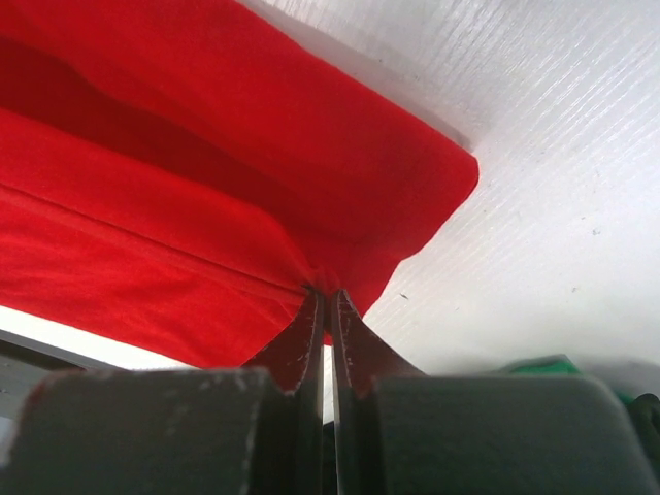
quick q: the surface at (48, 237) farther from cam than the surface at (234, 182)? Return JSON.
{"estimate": true}
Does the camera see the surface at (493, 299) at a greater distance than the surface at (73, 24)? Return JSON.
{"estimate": true}
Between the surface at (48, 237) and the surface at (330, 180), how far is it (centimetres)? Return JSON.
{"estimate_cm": 14.0}
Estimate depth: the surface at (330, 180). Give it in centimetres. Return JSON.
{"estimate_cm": 15.1}
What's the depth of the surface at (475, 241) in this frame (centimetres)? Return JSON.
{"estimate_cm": 17.1}
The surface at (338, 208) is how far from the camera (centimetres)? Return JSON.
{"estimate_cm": 16.0}
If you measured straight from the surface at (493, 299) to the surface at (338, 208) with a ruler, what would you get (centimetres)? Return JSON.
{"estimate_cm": 9.3}
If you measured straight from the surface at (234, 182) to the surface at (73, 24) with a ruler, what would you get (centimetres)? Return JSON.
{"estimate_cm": 6.9}
